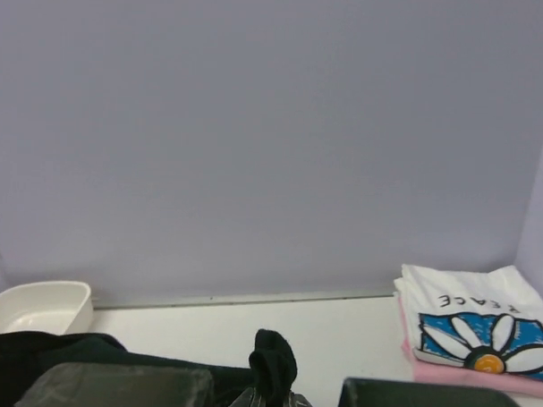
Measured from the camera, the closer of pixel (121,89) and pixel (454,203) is pixel (121,89).
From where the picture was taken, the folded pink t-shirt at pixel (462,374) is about 19.6 inches away.
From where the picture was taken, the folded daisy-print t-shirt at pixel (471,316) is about 21.1 inches away.
